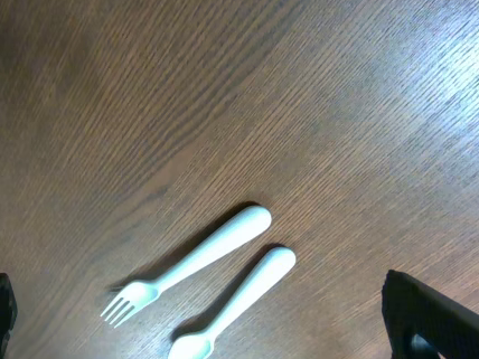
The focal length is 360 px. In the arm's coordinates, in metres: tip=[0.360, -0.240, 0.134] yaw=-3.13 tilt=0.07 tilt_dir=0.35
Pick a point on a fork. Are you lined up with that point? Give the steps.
Fork: at (249, 224)
Going straight down, the gripper lands at: (205, 117)
Error right in the picture ~ 0.032 m
Error up in the picture ~ -0.073 m
Picture right, in the arm's axes = (cos(yaw), sin(yaw)) = (cos(-3.13), sin(-3.13)) = (-1.000, -0.012)
Picture up, in the arm's axes = (-sin(yaw), cos(yaw)) = (0.012, -1.000)
Move = error right * picture right + error up * picture up = 0.032 * (-1.000, -0.012) + (-0.073) * (0.012, -1.000) = (-0.033, 0.073) m
New position = tip + move = (0.360, -0.240) + (-0.033, 0.073) = (0.327, -0.167) m
Length of the move = sqrt((-0.033)**2 + 0.073**2) = 0.080 m
Lined up (within 0.02 m)? 0.080 >= 0.02, so no
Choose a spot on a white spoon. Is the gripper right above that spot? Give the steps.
White spoon: at (265, 279)
Going straight down, the gripper lands at: (205, 117)
Error right in the picture ~ 0.048 m
Error up in the picture ~ -0.123 m
Picture right, in the arm's axes = (cos(yaw), sin(yaw)) = (cos(-3.13), sin(-3.13)) = (-1.000, -0.012)
Picture up, in the arm's axes = (-sin(yaw), cos(yaw)) = (0.012, -1.000)
Move = error right * picture right + error up * picture up = 0.048 * (-1.000, -0.012) + (-0.123) * (0.012, -1.000) = (-0.049, 0.122) m
New position = tip + move = (0.360, -0.240) + (-0.049, 0.122) = (0.311, -0.118) m
Length of the move = sqrt((-0.049)**2 + 0.122**2) = 0.131 m
Lined up (within 0.02 m)? 0.131 >= 0.02, so no
